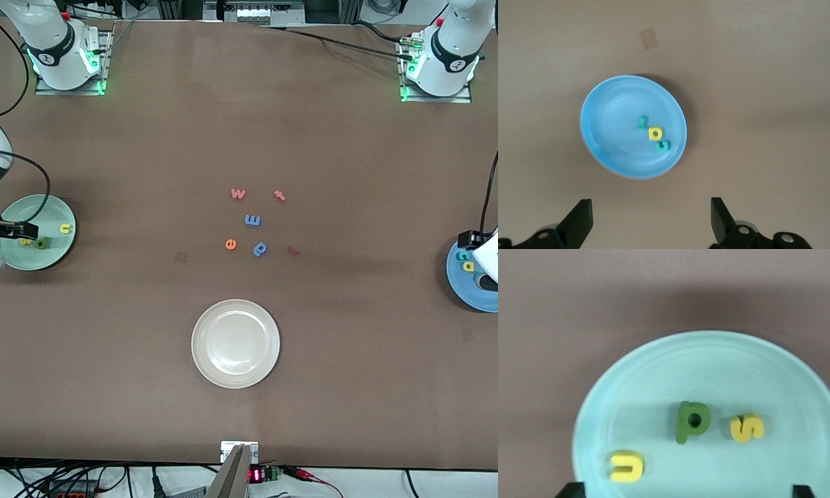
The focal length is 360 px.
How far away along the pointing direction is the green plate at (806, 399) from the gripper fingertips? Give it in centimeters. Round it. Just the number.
10
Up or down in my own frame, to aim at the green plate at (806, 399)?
up
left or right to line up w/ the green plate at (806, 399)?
right
